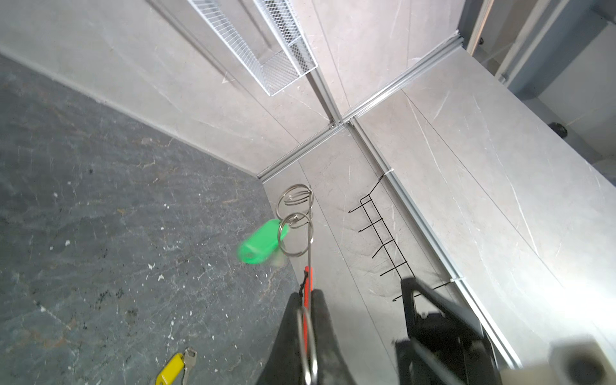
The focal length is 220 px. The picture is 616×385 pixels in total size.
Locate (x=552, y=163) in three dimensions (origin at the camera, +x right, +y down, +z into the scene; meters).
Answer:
(0.732, -0.051, 0.642)

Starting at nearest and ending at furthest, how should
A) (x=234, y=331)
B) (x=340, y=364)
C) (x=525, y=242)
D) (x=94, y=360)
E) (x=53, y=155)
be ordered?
1. (x=340, y=364)
2. (x=94, y=360)
3. (x=53, y=155)
4. (x=234, y=331)
5. (x=525, y=242)

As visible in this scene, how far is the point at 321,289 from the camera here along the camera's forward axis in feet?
2.663

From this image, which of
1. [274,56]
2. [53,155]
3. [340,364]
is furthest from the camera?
[274,56]

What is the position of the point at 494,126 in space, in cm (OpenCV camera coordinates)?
(62.6, -17.4, 72.2)

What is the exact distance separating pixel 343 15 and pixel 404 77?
1.393 ft

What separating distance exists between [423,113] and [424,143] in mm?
116

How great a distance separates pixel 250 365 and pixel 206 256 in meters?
0.227

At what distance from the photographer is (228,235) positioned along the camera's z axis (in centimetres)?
58.3

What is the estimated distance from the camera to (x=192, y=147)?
63.8cm

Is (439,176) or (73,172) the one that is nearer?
(73,172)

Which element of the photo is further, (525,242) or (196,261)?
(525,242)

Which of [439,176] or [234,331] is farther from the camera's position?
[439,176]

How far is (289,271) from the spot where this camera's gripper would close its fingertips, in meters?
0.724

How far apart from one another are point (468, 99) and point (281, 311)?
0.914 m

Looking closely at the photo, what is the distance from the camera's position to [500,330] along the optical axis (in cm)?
59.8

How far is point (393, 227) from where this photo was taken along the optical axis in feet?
2.505

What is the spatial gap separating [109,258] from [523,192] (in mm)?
1009

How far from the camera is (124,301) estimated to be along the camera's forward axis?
31.2 centimetres

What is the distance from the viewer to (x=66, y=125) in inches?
14.28

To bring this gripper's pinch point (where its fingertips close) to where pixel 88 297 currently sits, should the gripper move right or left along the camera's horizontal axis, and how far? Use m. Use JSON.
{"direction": "left", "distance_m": 0.285}

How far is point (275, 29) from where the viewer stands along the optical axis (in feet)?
1.416

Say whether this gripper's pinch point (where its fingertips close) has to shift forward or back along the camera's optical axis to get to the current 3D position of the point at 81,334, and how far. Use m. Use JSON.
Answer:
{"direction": "forward", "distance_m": 0.166}

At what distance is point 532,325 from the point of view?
0.579m

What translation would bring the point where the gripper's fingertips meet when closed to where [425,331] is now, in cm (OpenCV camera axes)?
(11.7, 8.7, 11.9)

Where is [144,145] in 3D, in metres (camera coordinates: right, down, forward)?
(-0.369, -0.077, 0.487)

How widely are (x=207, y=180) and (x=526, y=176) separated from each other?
0.962 meters
